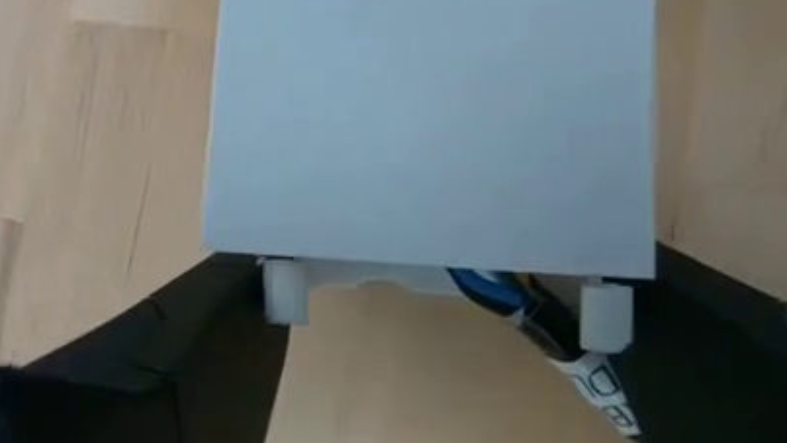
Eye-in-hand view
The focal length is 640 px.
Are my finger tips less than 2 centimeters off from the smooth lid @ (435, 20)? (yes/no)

No

